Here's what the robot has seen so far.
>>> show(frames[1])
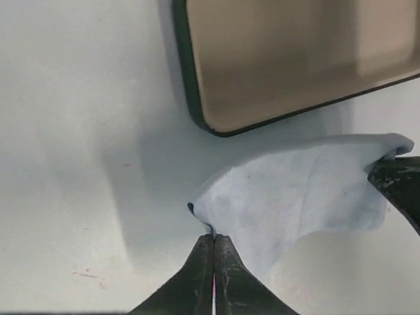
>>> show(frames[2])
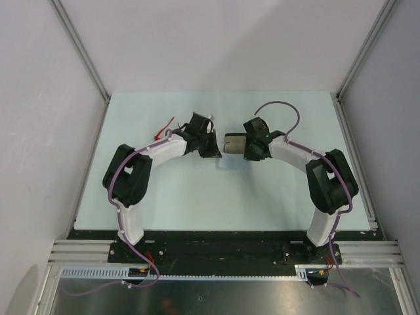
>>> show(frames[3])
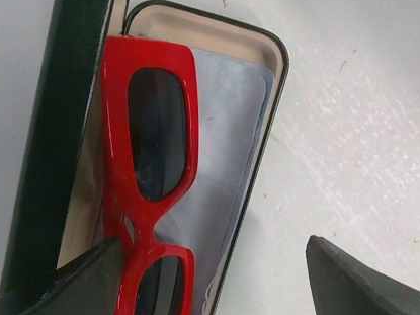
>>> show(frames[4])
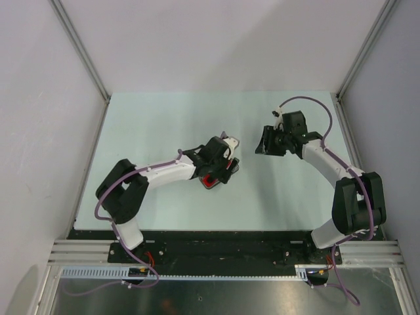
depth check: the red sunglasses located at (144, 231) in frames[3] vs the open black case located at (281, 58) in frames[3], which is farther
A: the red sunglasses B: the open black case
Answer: B
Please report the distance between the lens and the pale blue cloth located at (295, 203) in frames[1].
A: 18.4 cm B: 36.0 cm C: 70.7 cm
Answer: A
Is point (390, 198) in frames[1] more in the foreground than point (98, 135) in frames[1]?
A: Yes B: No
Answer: B
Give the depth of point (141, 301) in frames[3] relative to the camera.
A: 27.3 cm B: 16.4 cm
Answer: B
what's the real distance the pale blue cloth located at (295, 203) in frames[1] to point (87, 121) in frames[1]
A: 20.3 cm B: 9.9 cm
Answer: B
